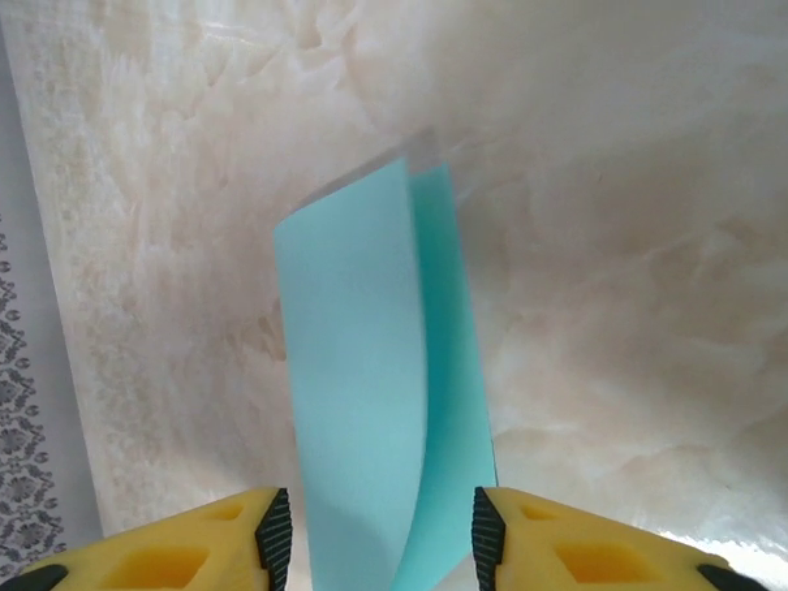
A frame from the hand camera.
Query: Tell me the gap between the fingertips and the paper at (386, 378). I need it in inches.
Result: 2.9 in
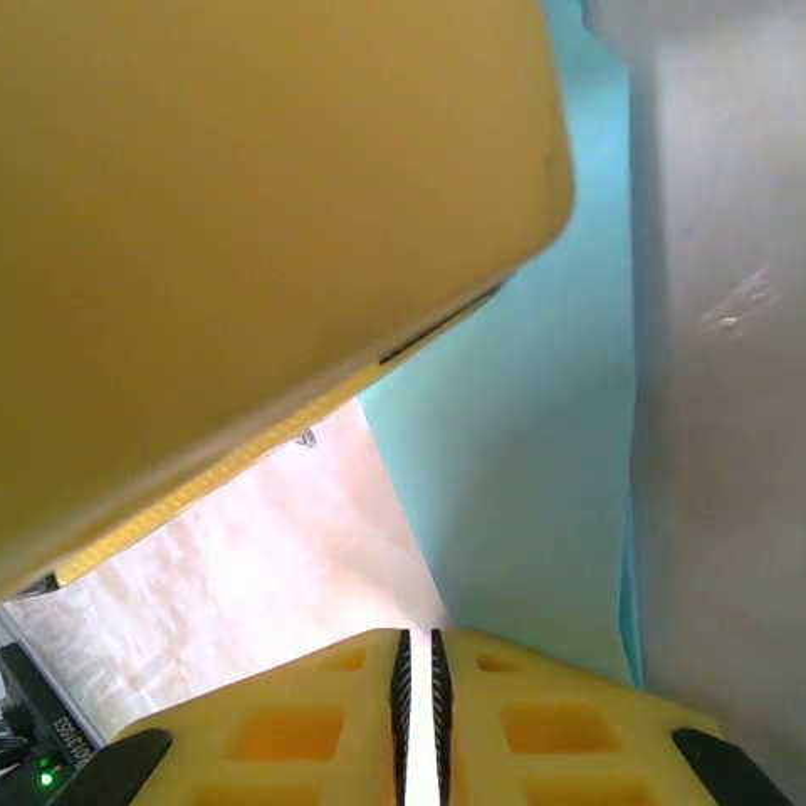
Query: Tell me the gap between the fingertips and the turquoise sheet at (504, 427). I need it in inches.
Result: 1.5 in
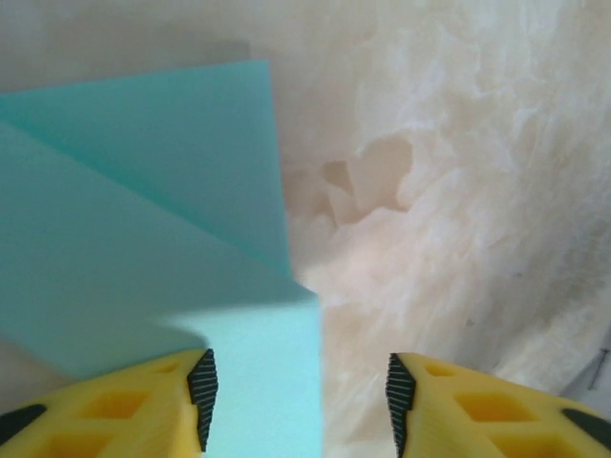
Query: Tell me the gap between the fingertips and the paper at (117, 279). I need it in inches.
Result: 1.9 in
